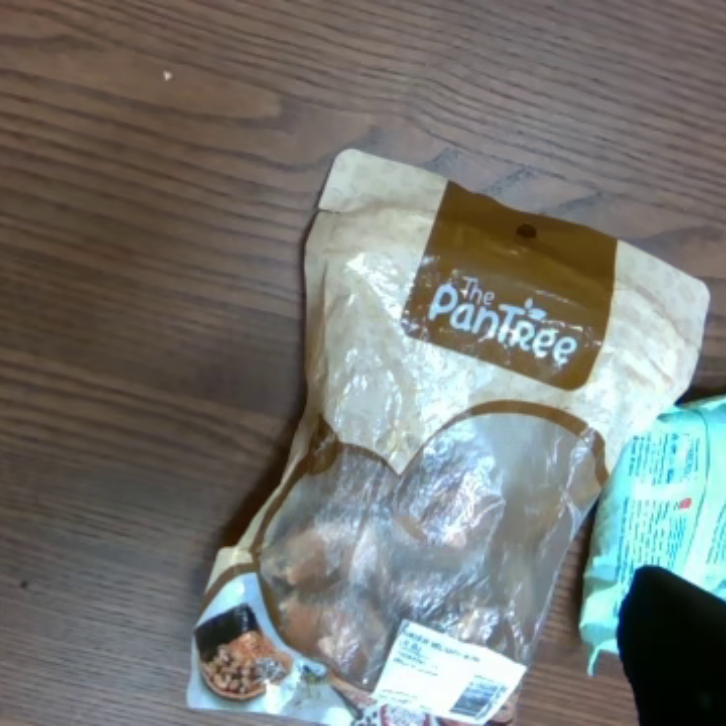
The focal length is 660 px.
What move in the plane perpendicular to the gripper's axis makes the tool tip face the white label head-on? right 5.9 cm, down 14.6 cm
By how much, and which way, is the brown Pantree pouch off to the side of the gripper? right 7.5 cm
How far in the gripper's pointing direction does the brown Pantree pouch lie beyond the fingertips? 14.6 cm
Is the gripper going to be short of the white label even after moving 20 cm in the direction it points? nope
